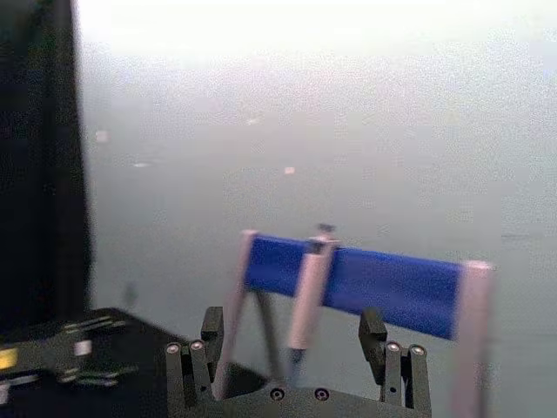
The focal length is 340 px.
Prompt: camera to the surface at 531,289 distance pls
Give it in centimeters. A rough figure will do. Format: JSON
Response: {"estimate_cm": 37}

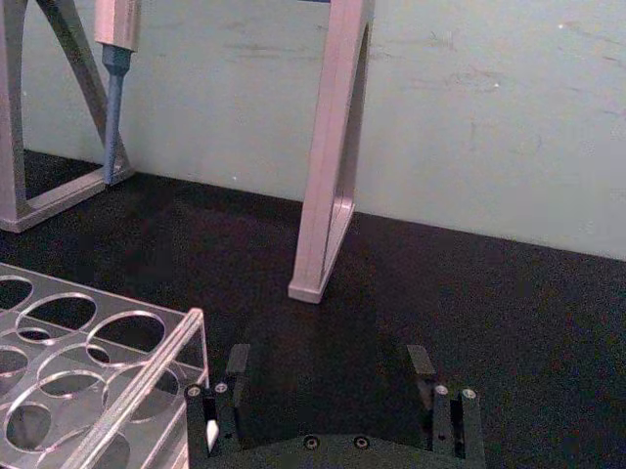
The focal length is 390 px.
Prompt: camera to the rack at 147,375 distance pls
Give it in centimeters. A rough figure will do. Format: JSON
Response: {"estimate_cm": 14}

